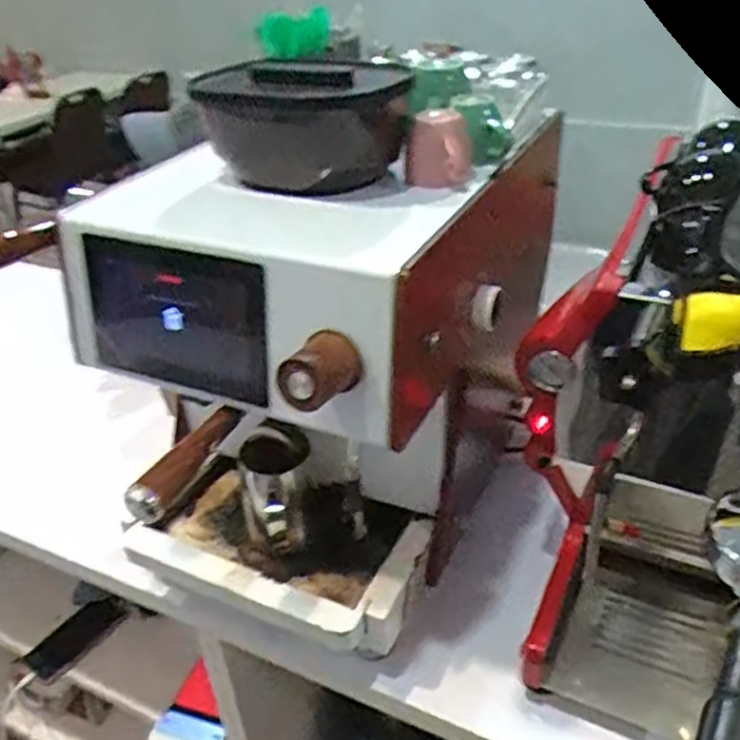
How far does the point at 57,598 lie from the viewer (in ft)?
4.697

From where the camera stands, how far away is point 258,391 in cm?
64.0

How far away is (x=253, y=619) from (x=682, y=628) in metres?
0.417

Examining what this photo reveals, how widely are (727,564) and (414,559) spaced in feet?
0.943

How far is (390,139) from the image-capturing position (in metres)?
0.648

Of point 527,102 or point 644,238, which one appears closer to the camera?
point 644,238

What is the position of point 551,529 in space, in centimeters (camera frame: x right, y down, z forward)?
(21.8, 19.2, 86.8)

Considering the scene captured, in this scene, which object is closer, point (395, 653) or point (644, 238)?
point (644, 238)

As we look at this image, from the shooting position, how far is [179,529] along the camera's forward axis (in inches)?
31.75

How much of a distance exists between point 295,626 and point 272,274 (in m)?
0.336

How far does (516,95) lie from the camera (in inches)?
29.43

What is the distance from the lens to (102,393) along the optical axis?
127.5 cm

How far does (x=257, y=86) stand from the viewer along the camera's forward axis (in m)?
0.684

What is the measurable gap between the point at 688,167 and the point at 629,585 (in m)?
0.405

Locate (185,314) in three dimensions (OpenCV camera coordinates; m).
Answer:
(-0.161, -0.049, 0.629)

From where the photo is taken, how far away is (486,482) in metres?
0.881

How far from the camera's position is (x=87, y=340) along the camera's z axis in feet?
2.204

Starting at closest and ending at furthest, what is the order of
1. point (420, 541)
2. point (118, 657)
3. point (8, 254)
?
1. point (8, 254)
2. point (420, 541)
3. point (118, 657)

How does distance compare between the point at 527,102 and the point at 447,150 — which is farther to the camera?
the point at 527,102

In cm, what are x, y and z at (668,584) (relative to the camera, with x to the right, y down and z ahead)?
(29.4, 21.2, 71.1)

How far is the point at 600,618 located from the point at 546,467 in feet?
0.514

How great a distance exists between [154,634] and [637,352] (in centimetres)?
105.9

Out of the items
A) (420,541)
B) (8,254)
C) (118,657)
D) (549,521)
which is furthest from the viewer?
(118,657)
